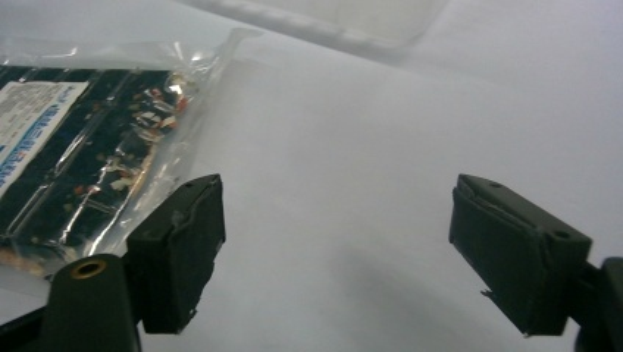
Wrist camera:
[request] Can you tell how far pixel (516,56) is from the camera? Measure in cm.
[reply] 21.4
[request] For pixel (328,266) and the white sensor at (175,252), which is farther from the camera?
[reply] can't see any white sensor
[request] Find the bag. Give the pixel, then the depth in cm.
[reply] (81,147), 17.8cm
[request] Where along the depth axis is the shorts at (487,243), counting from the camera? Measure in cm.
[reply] not in frame
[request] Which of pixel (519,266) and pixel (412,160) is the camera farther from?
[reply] pixel (412,160)
